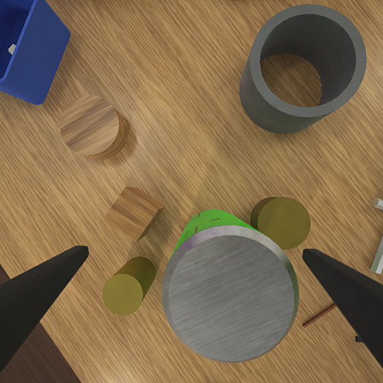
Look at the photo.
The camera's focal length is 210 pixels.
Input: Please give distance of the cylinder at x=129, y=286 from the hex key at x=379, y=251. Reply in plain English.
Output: Roughly 24 cm.
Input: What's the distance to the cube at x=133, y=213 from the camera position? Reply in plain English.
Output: About 19 cm.
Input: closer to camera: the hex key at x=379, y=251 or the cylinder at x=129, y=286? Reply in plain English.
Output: The cylinder sits closer.
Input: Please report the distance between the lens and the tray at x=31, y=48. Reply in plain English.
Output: Depth: 20 cm.
